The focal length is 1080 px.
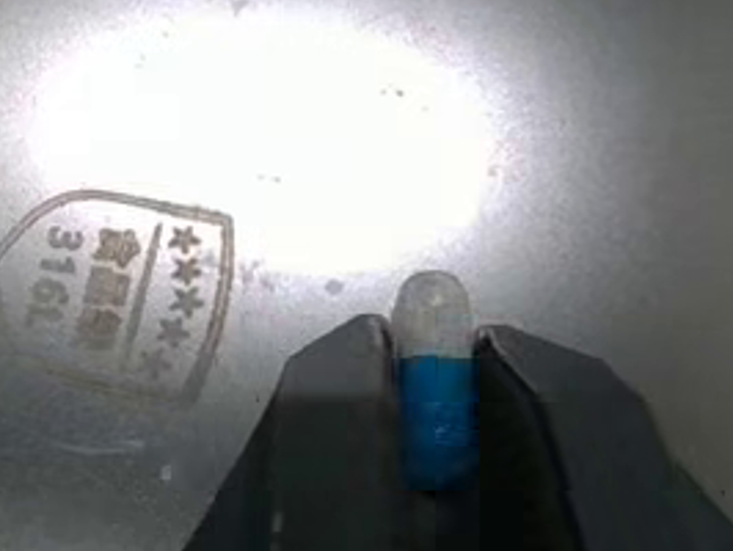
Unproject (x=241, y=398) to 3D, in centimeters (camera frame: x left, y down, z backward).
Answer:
(1.3, 1.3, -10.8)

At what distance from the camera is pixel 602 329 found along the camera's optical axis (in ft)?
0.369

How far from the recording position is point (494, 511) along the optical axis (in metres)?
0.091

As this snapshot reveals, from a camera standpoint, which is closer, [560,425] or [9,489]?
[560,425]

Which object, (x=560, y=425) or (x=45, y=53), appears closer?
(x=560, y=425)

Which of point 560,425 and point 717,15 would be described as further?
point 717,15

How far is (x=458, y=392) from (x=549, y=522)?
0.105ft

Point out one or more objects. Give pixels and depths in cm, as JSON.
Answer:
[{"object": "blue-white capsule", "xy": [425, 387], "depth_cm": 10.2}]

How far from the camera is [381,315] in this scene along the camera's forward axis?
0.361 feet

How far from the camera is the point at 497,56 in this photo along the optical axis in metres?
0.119

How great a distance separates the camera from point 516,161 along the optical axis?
11.6 centimetres

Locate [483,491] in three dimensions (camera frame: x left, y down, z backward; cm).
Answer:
(-1.0, 2.0, -9.6)

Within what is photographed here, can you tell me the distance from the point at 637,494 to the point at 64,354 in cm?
6.1

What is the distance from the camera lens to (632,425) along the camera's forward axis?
7.7 cm

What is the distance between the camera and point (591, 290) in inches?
4.47

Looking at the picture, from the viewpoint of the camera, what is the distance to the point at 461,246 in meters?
0.113

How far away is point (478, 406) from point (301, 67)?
0.140 feet

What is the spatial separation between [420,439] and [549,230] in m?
0.029
